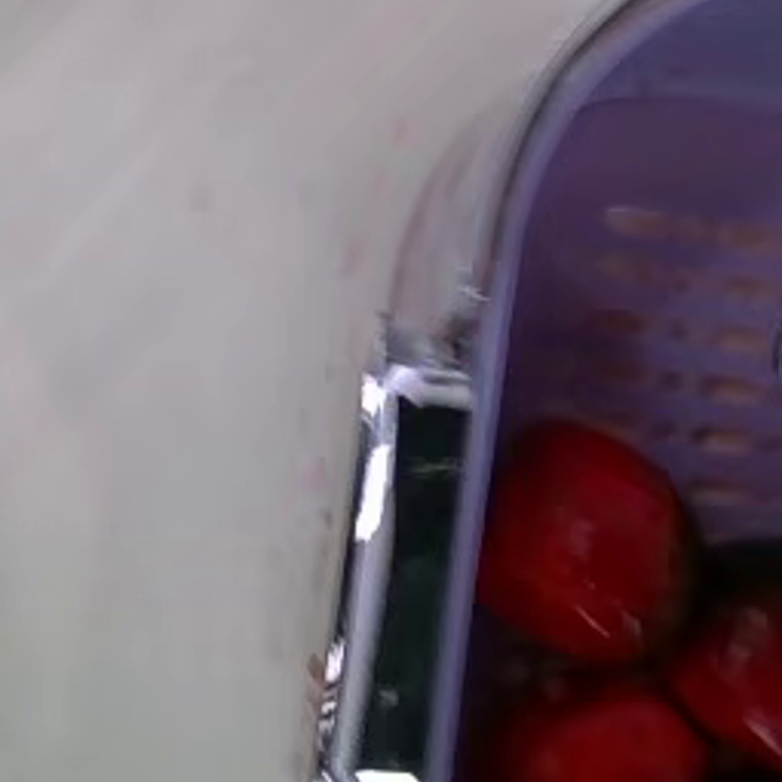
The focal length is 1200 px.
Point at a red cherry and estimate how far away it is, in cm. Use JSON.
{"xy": [587, 550], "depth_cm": 15.4}
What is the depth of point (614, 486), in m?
0.157
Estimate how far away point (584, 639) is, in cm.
15.5
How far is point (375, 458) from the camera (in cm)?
11.8
